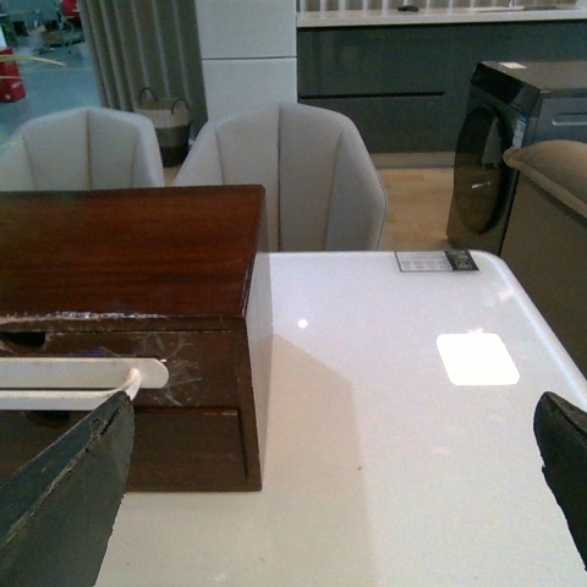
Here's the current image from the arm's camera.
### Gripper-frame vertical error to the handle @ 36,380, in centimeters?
17.7 cm down.

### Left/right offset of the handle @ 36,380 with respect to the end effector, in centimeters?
21.0 cm to the left.

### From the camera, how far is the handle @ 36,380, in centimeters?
38.1 cm.

